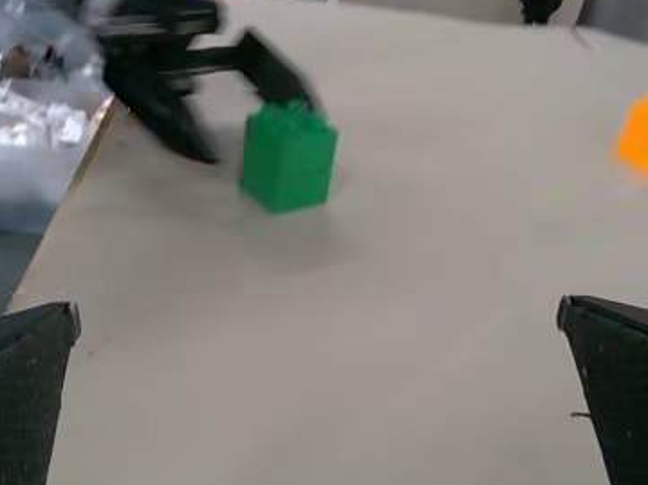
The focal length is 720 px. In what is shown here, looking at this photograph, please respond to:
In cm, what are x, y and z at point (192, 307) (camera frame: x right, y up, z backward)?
(-5.0, -2.5, -27.1)

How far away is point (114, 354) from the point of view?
240mm

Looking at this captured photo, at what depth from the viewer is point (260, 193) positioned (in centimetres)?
34.2

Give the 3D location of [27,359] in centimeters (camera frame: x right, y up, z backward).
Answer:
(-3.5, -1.4, -8.3)

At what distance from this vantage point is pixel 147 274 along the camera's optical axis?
11.19 inches

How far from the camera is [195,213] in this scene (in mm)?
329

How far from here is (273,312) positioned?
27.6 cm

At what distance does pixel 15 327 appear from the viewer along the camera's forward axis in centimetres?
8.4

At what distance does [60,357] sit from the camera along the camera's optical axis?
0.095 metres

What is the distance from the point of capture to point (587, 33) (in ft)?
2.531

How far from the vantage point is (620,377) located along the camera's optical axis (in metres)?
0.089
